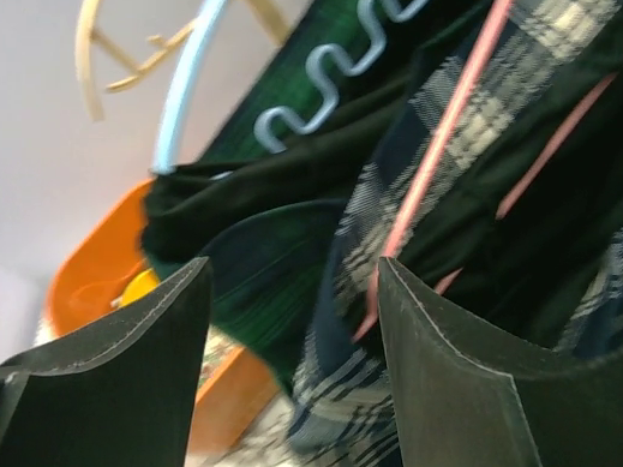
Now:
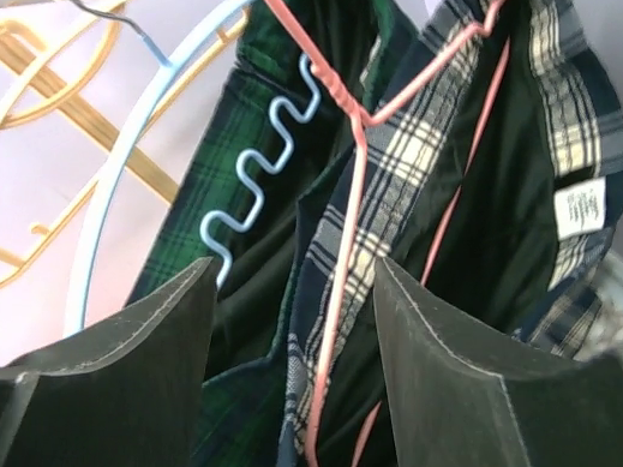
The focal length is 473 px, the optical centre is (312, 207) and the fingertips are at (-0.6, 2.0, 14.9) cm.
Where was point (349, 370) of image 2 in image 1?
[434, 230]
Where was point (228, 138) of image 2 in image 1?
out of view
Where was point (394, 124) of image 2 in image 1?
out of view
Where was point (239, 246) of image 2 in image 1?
[346, 91]
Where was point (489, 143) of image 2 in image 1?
out of view
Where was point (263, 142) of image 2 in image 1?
out of view
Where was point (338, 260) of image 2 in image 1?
[444, 117]
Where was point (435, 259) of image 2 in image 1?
[565, 141]
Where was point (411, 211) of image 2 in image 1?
[546, 86]
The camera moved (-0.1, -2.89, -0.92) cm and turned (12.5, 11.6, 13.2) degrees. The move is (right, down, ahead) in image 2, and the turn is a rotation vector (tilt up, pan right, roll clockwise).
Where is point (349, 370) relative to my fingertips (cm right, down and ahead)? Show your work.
In image 1: (434, 230)
Lens distortion: small
Without the rotation = (434, 230) rotated by (-12.5, -11.6, -13.2) degrees = (352, 315)
Shift in y = 315 - 370 = -55 px
Pixels from centre = 315 - 207 = 108 px
Depth = (focal length * move down - pixels from centre * move ahead) / shift = (473 * (-2.89) - 108 * (-0.92)) / (-55) = (-1366.97 - (-99.36)) / (-55) = -1267.61 / (-55) = 23.0 cm
Right of the camera = (x - centre x) * depth / focal length = (349 - 312) * 23.0 / 473 = 1.8 cm
Down from the camera = (y - centre y) * depth / focal length = (370 - 207) * 23.0 / 473 = 7.9 cm
Offset = (right, down, depth) - fingertips = (1.8, 7.9, 23.0) - (-0.6, 2.0, 14.9) = (2.4, 5.9, 8.1) cm
If I closed now, would that point be between the fingertips? no
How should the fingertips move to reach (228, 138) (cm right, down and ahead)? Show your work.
In image 1: out of view, so can't triangulate
Depth by eye ≈ 32.4 cm
Right of the camera = (x - centre x) * depth / focal length = (228 - 312) * 32.4 / 473 = -5.8 cm
Down from the camera = (y - centre y) * depth / focal length = (138 - 207) * 32.4 / 473 = -4.7 cm
Offset = (right, down, depth) - fingertips = (-5.8, -4.7, 32.4) - (-0.6, 2.0, 14.9) = (-5.2, -6.7, 17.5) cm
If I closed now, would that point be between the fingertips? no
